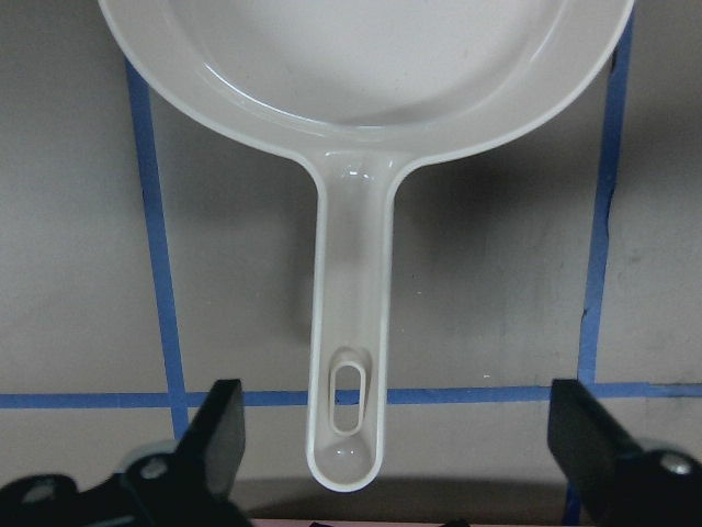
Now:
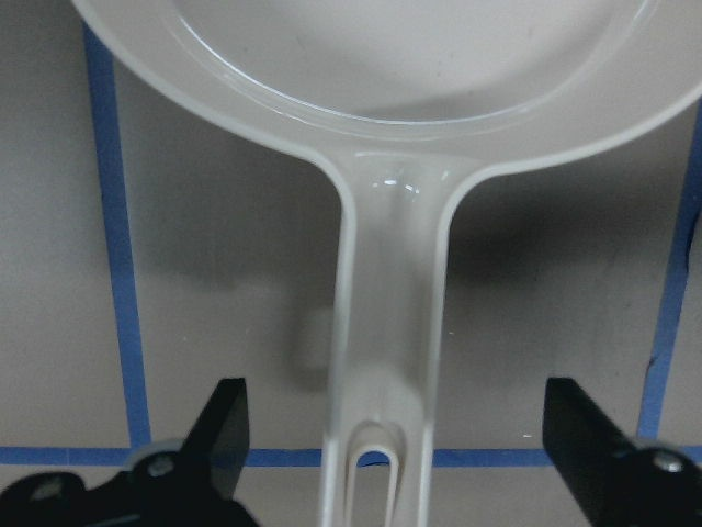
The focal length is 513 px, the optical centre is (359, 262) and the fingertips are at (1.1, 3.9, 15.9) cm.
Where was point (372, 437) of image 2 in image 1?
[347, 357]
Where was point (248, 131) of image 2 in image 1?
[249, 138]
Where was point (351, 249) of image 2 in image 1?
[324, 228]
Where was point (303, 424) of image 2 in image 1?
[300, 369]
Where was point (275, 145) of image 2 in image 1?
[268, 149]
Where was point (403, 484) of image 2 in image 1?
[369, 394]
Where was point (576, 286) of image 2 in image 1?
[518, 251]
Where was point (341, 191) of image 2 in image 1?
[316, 182]
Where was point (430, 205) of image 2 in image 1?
[380, 190]
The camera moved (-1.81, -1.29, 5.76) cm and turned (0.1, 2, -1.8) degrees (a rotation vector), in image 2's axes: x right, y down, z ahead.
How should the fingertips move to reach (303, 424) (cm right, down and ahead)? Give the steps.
Same point in image 1: (300, 369)
Lens distortion: small
Without the rotation = (300, 369) rotated by (-0.1, -2, 1.8) degrees = (278, 368)
Disparity in y = 368 - 424 = -56 px
Pixels from centre = 368 - 262 = 106 px
Depth = (focal length × move down - pixels from centre × move ahead) / disparity = (513 × (-1.29) - 106 × 5.76) / (-56) = (-661.77 - 610.56) / (-56) = -1272.33 / (-56) = 22.7 cm
Right of the camera = (x - centre x) × depth / focal length = (303 - 359) × 22.7 / 513 = -2.5 cm
Down from the camera = (y - centre y) × depth / focal length = (424 - 262) × 22.7 / 513 = 7.2 cm
Offset = (right, down, depth) - fingertips = (-2.5, 7.2, 22.7) - (1.1, 3.9, 15.9) = (-3.6, 3.3, 6.8) cm
Between the fingers? no
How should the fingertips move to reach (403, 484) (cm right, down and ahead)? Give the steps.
Same point in image 1: (369, 394)
Lens distortion: small
Without the rotation = (369, 394) rotated by (-0.1, -2, 1.8) degrees = (347, 395)
Disparity in y = 395 - 484 = -89 px
Pixels from centre = 395 - 262 = 133 px
Depth = (focal length × move down - pixels from centre × move ahead) / disparity = (513 × (-1.29) - 133 × 5.76) / (-89) = (-661.77 - 766.08) / (-89) = -1427.85 / (-89) = 16.0 cm
Right of the camera = (x - centre x) × depth / focal length = (403 - 359) × 16.0 / 513 = 1.4 cm
Down from the camera = (y - centre y) × depth / focal length = (484 - 262) × 16.0 / 513 = 6.9 cm
Offset = (right, down, depth) - fingertips = (1.4, 6.9, 16.0) - (1.1, 3.9, 15.9) = (0.3, 3.0, 0.1) cm
Between the fingers? no
